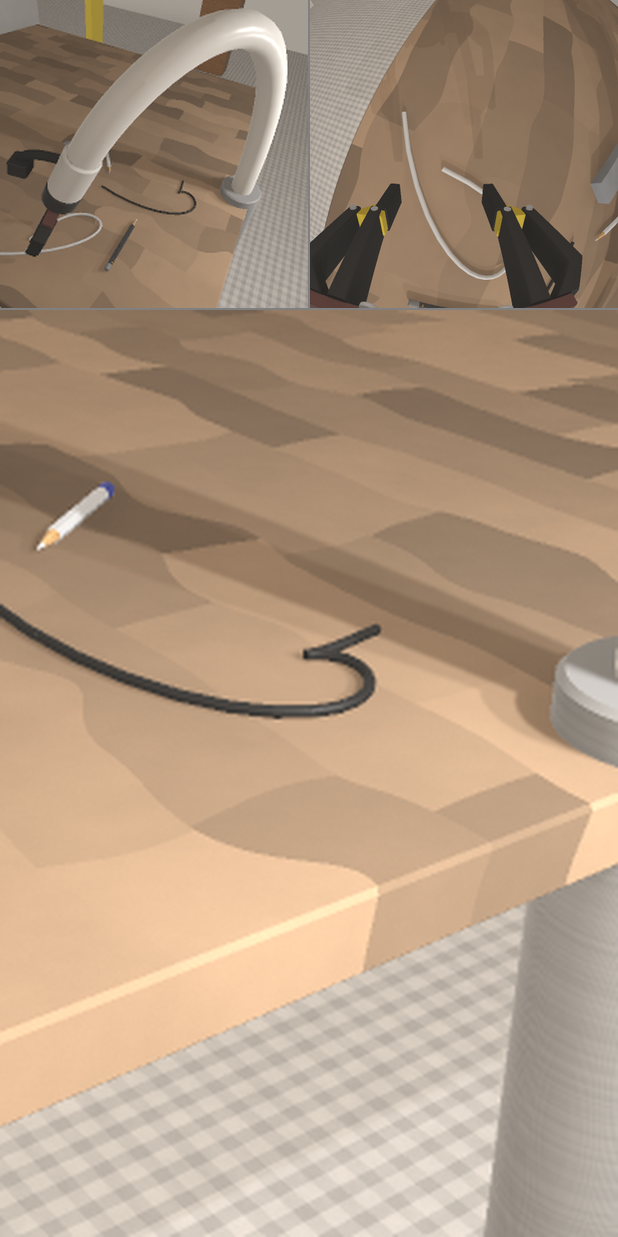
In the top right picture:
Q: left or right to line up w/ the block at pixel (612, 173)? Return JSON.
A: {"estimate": "right"}
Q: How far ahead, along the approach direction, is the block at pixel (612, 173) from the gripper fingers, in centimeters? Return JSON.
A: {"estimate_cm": 1.3}
